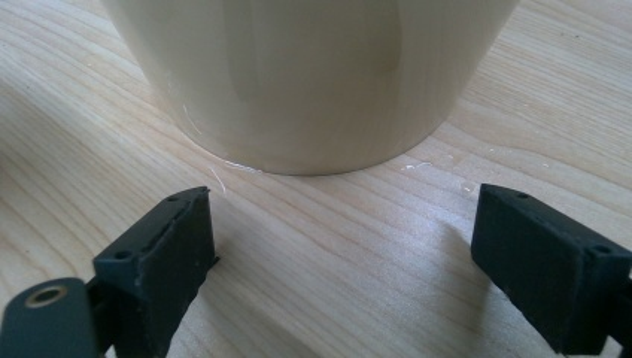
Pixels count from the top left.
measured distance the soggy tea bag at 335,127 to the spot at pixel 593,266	Not in view.
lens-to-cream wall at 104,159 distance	Not in this picture.
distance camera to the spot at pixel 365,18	65 millimetres.
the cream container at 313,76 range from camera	76 millimetres.
